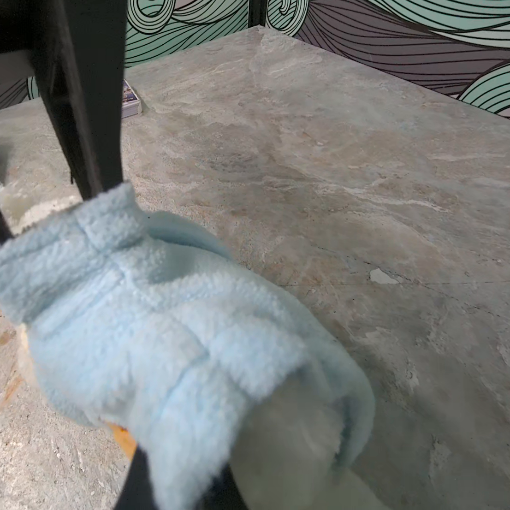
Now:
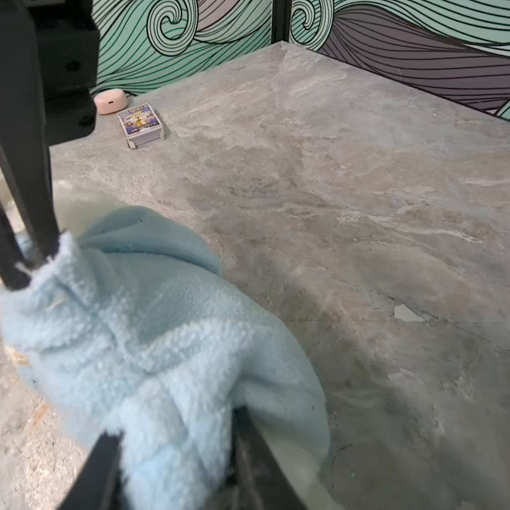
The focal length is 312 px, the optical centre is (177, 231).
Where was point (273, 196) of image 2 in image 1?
[252, 170]
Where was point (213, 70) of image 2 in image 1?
[191, 50]
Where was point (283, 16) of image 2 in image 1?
[260, 0]
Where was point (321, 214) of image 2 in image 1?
[299, 186]
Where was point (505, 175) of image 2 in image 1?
[468, 152]
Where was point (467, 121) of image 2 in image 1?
[433, 103]
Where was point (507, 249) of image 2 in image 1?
[471, 217]
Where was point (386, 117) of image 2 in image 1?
[359, 98]
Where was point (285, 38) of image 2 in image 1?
[262, 22]
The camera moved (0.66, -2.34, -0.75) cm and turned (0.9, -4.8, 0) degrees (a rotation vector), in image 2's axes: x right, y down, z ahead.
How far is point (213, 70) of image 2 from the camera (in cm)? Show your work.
Match in image 1: (191, 50)
Lens distortion: small, but non-square pixels can throw off triangulation
Depth ≈ 64.4 cm
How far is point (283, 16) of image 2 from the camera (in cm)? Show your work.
Match in image 1: (260, 0)
Lens distortion: small, but non-square pixels can throw off triangulation
Depth ≈ 69.1 cm
